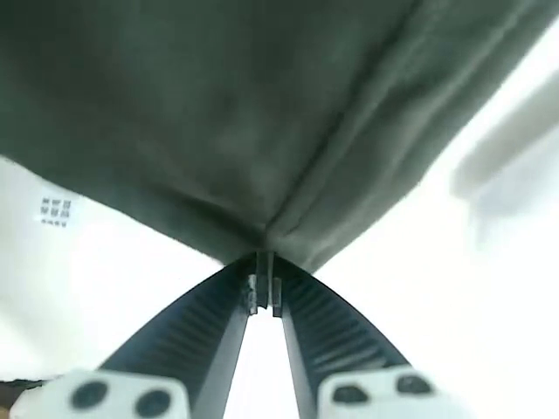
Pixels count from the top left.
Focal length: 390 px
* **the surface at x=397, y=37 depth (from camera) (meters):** 0.110
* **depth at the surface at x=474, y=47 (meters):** 0.108
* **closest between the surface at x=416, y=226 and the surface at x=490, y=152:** surface at x=490, y=152
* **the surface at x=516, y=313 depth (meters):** 0.162
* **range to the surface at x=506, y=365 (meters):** 0.180
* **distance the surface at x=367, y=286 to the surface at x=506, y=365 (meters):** 0.077
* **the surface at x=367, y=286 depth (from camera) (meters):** 0.168
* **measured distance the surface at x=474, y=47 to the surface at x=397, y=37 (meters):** 0.021
